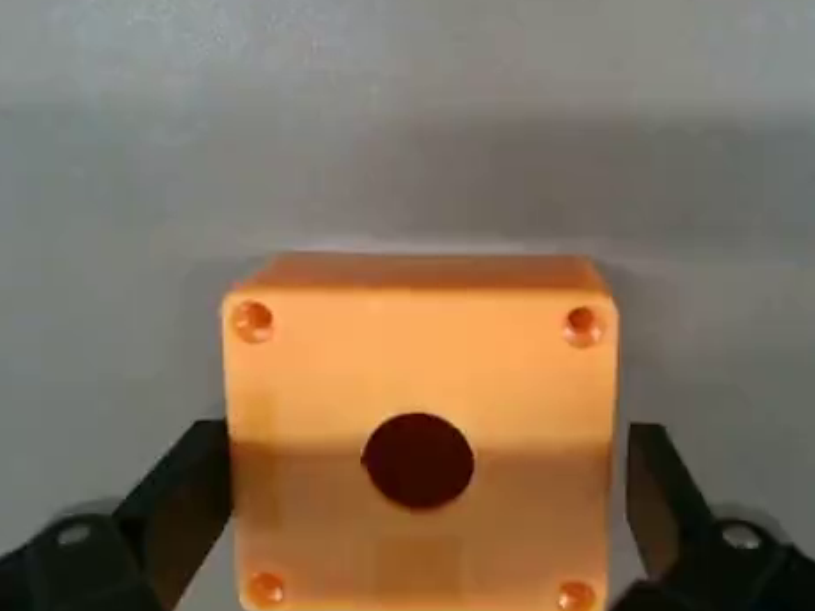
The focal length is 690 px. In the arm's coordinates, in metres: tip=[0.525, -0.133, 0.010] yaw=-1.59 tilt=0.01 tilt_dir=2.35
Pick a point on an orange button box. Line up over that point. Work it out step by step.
Orange button box: at (418, 441)
Going straight down, the gripper lands at: (433, 434)
Offset right in the picture ≈ -0.001 m
Offset up in the picture ≈ 0.007 m
Picture right, in the arm's axes = (cos(yaw), sin(yaw)) = (cos(-1.59), sin(-1.59)) = (-0.019, -1.000)
Picture up, in the arm's axes = (-sin(yaw), cos(yaw)) = (1.000, -0.019)
Move = offset right × picture right + offset up × picture up = -0.001 × (-0.019, -1.000) + 0.007 × (1.000, -0.019) = (0.007, 0.001) m
New position = tip + move = (0.525, -0.133) + (0.007, 0.001) = (0.532, -0.132) m
Length of the move = √(0.007² + 0.001²) = 0.007 m
Lined up already (within 0.02 m)? 0.007 < 0.02, so yes
